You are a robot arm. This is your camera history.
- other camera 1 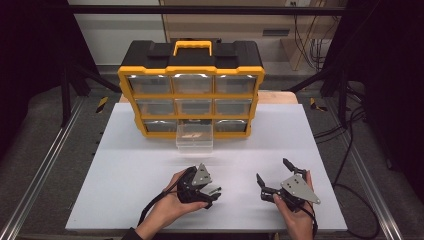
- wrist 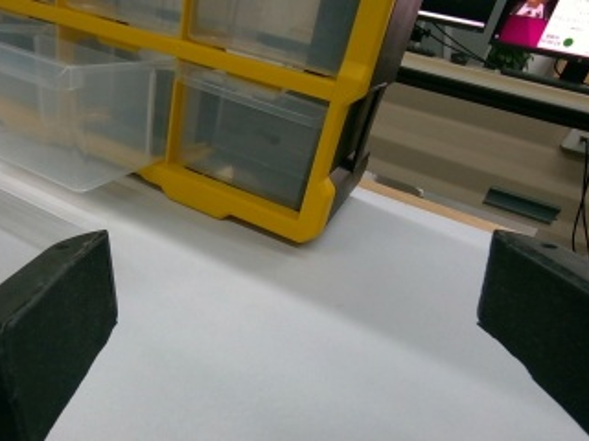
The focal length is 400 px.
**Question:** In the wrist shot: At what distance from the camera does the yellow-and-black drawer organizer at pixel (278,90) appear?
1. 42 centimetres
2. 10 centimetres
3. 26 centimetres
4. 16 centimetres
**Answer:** 3

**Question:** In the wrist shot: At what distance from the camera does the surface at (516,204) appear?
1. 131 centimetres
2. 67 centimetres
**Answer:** 1

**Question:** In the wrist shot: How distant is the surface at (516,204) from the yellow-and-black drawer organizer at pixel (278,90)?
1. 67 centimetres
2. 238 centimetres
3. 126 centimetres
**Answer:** 3

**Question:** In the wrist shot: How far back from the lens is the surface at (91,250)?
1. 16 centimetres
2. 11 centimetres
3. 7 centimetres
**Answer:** 3

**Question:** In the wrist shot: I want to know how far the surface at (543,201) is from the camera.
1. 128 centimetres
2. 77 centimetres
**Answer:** 1

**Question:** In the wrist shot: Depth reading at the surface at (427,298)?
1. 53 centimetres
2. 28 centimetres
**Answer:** 2

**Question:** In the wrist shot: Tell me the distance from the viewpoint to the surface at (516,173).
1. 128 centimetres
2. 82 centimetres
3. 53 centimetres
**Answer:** 1

